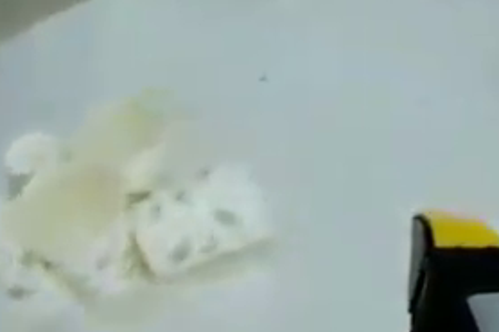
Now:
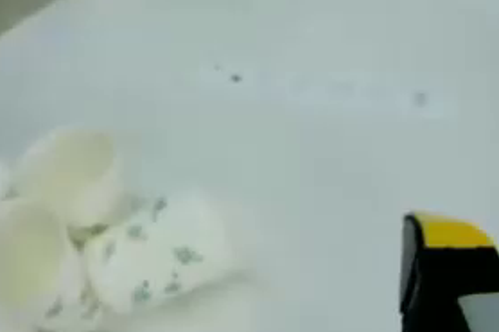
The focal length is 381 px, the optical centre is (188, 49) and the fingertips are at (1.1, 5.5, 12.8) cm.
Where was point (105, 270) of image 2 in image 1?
[148, 231]
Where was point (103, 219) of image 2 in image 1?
[147, 187]
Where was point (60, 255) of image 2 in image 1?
[112, 213]
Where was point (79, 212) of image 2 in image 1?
[129, 178]
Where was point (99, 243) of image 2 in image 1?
[146, 206]
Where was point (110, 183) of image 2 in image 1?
[148, 161]
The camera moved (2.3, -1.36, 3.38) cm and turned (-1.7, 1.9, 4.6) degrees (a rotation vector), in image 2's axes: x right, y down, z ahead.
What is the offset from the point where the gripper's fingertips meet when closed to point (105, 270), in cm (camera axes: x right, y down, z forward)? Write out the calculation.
In image 1: (148, 231)
Lens distortion: too large to triangulate
Depth by eye ≈ 18.1 cm
Right of the camera ≈ -4.6 cm
Down from the camera ≈ 12.2 cm
From the fingertips = (right, down, depth) - fingertips = (-4.6, 12.2, 18.1) - (1.1, 5.5, 12.8) = (-5.7, 6.7, 5.3) cm
Would the fingertips close on that exact spot? no
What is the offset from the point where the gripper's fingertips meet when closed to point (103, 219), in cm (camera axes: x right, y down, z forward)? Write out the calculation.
In image 1: (147, 187)
Lens distortion: too large to triangulate
Depth by eye ≈ 20.8 cm
Right of the camera ≈ -5.1 cm
Down from the camera ≈ 10.3 cm
From the fingertips = (right, down, depth) - fingertips = (-5.1, 10.3, 20.8) - (1.1, 5.5, 12.8) = (-6.2, 4.8, 8.0) cm
Would the fingertips close on that exact spot? no
